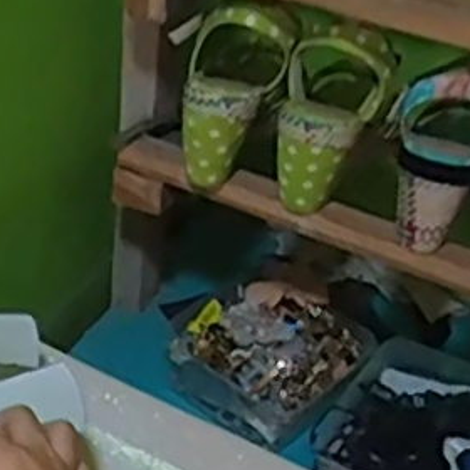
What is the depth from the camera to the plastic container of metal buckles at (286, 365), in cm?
97.3
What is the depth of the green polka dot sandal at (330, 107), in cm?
77.2
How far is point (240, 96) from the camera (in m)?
0.77
